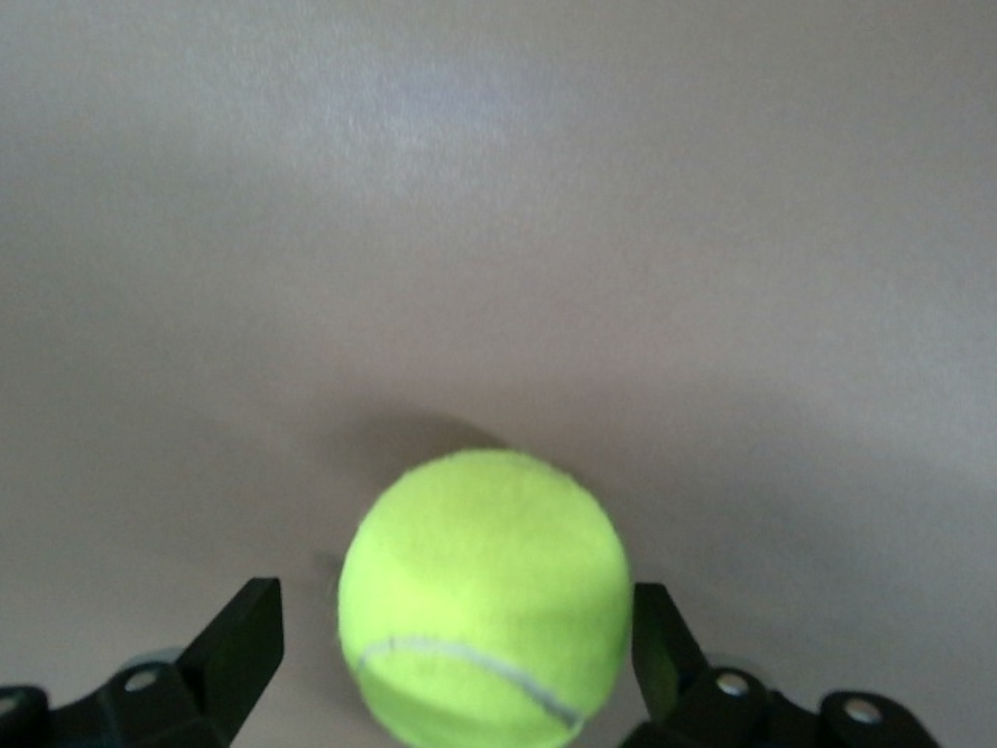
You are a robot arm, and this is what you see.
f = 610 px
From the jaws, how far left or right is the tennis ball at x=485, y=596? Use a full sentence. Relative to the jaws, the side-to-side position of the tennis ball at x=485, y=596 is 0.3 inches right.
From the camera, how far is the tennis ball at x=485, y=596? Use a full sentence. From where the picture was taken, the tennis ball at x=485, y=596 is about 4.7 inches away.
